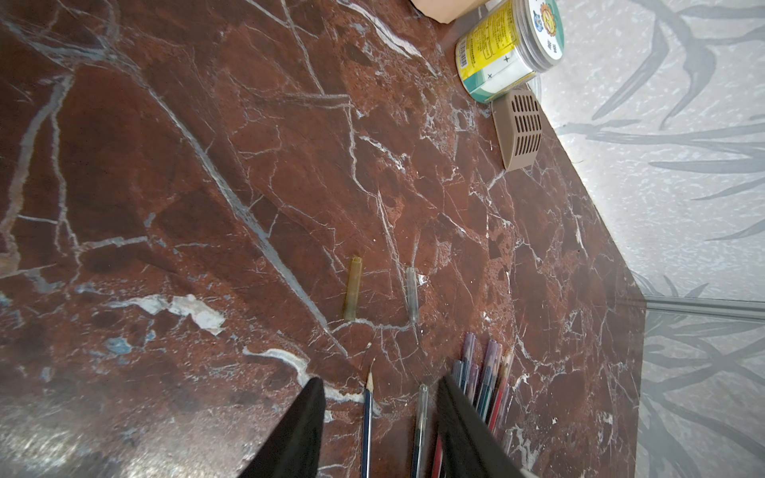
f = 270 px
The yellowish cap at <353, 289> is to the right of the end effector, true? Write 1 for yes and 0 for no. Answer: 0
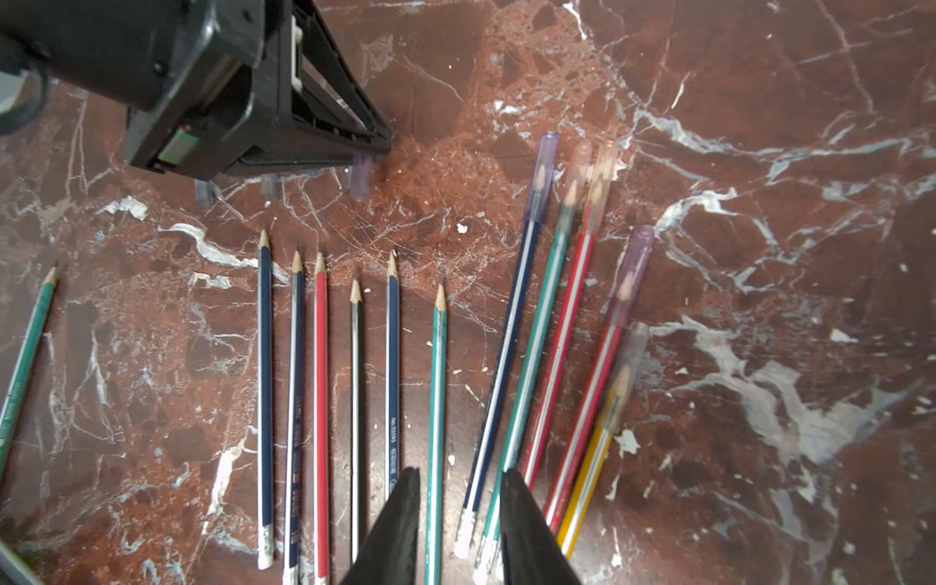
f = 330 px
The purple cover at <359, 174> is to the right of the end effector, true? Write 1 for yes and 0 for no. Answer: 0
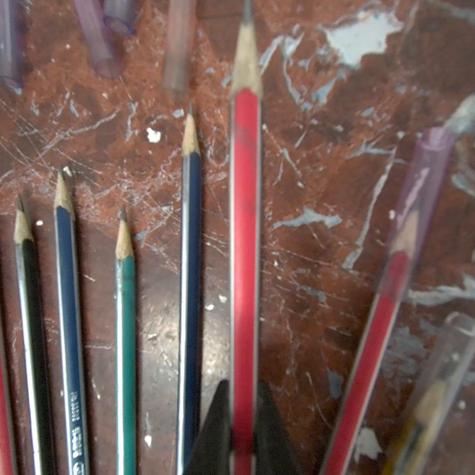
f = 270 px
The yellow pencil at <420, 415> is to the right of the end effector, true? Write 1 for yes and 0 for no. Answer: 1
